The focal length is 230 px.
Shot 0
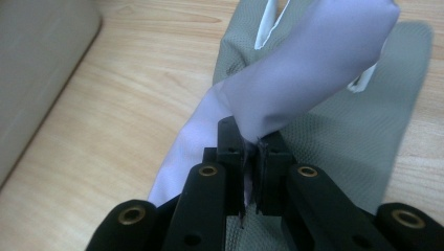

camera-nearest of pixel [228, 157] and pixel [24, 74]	Pixel [228, 157]
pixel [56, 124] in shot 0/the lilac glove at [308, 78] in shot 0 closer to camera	The lilac glove at [308, 78] in shot 0
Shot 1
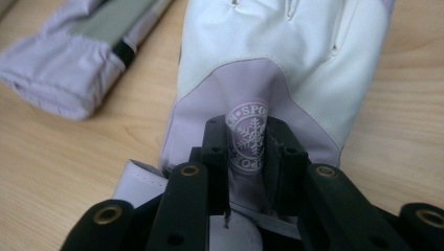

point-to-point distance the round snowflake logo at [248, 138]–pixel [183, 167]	3.1 cm
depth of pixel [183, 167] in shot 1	7.1 cm
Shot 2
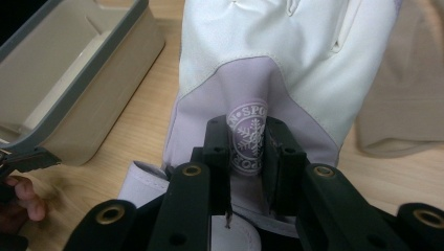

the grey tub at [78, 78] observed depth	25.3 cm
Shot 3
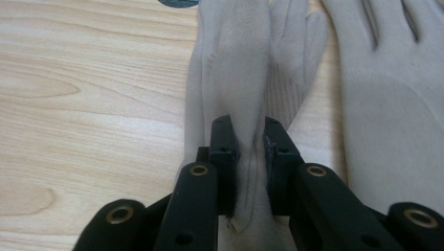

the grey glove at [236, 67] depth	10.6 cm
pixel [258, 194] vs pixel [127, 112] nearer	Pixel [258, 194]
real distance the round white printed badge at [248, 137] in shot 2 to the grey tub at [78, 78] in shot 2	24.2 cm
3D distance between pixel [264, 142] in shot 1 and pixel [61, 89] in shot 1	16.1 cm
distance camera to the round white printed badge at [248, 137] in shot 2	9.1 cm
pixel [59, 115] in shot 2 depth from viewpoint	24.4 cm
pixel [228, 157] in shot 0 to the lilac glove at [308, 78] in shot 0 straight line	3.3 cm
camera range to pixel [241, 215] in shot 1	8.5 cm
